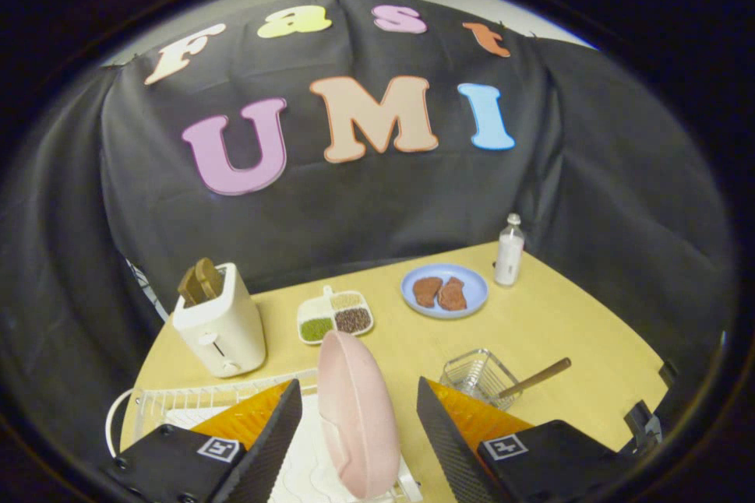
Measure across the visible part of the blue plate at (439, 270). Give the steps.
Actual size ~ 21.5 cm
Opposite edges: (401, 291), (488, 291)
Size in the image = 488 - 401 = 87 px
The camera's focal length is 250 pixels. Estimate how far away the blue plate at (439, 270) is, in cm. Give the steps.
Depth = focal length * actual size / size in the image = 250 * 21.5 / 87 = 61.8 cm
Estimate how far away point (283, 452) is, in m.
0.087
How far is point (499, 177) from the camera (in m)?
0.759
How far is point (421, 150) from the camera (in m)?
0.698
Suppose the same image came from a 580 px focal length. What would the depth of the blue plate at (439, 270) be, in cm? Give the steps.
Depth = focal length * actual size / size in the image = 580 * 21.5 / 87 = 143.3 cm
